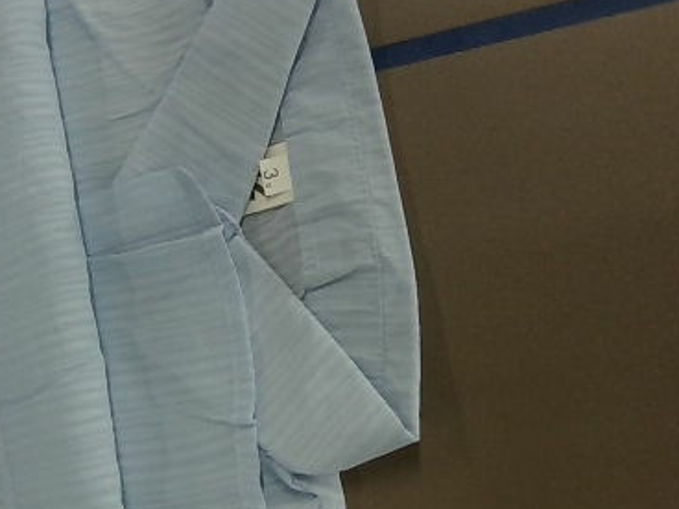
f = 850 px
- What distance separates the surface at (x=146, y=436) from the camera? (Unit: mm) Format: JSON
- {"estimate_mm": 338}
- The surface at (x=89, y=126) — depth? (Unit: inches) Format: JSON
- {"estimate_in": 14.4}
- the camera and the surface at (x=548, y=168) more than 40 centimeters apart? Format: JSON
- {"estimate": false}
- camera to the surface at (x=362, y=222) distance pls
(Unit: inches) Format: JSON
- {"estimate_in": 13.0}
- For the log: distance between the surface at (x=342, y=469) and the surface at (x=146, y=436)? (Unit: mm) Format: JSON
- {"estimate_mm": 82}
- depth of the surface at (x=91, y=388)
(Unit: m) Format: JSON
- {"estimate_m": 0.346}
